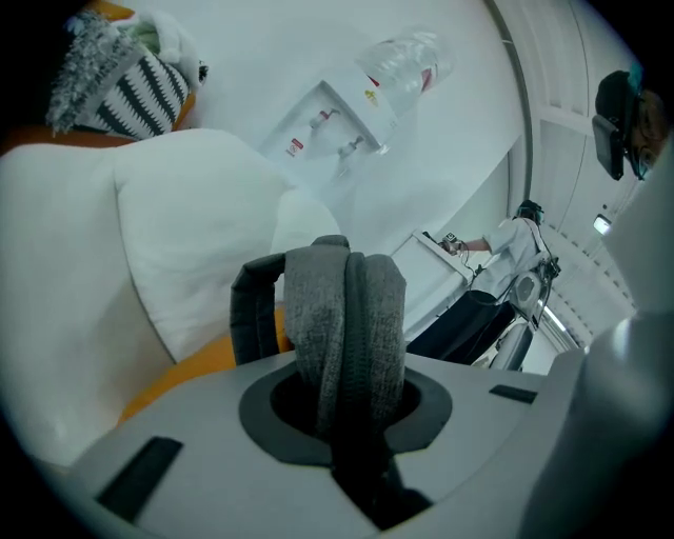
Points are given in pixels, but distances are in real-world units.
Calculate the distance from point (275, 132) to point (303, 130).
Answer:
7.2 centimetres
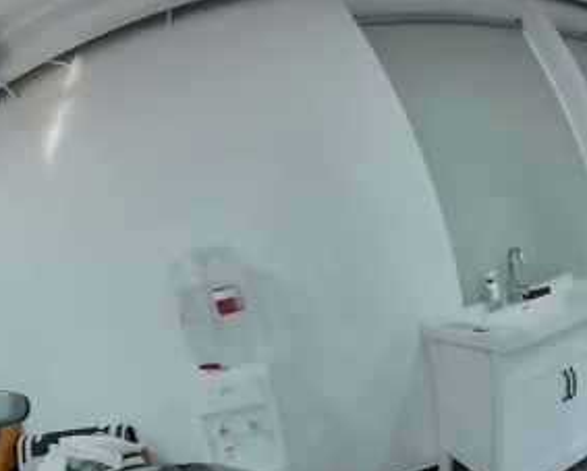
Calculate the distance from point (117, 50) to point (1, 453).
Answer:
226.3 centimetres
